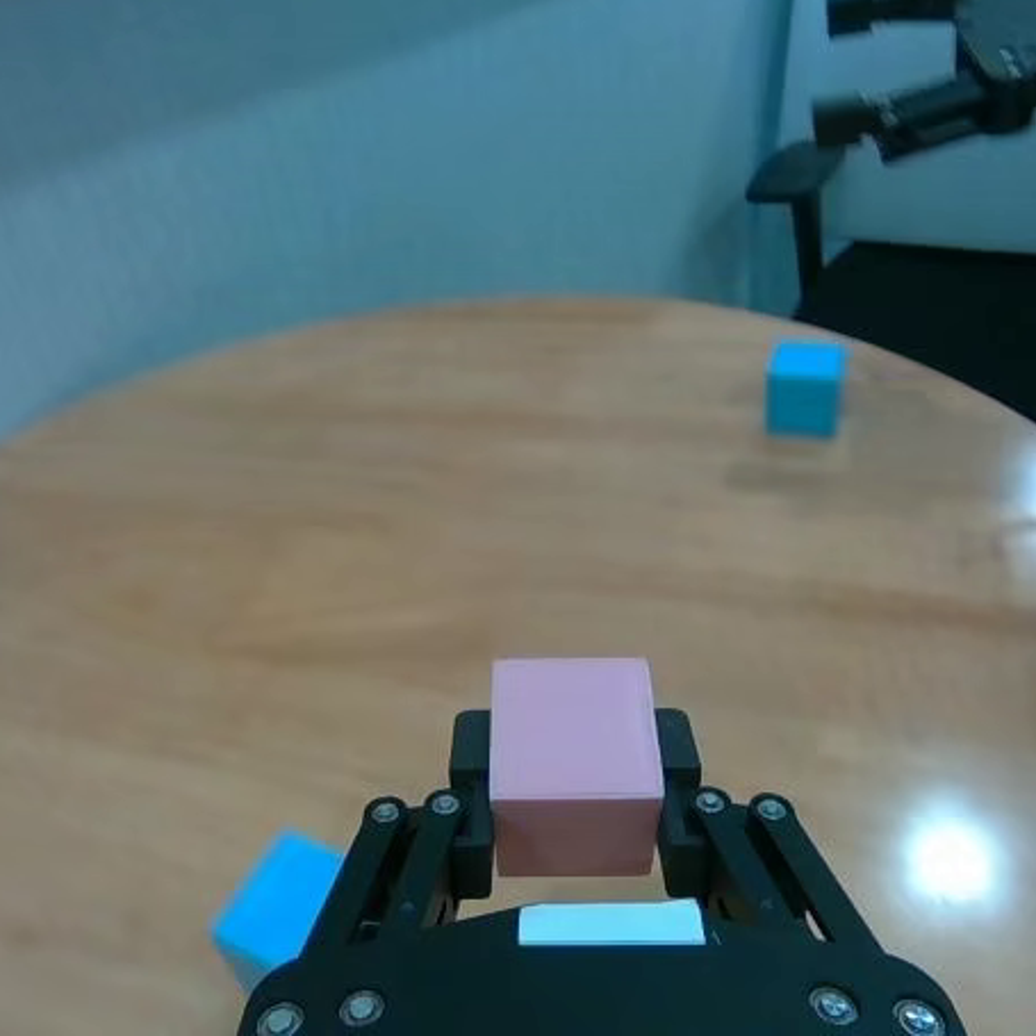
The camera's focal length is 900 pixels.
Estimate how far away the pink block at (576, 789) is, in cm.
16.2
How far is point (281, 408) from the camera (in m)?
0.474
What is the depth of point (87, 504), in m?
0.425
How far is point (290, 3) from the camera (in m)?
0.585
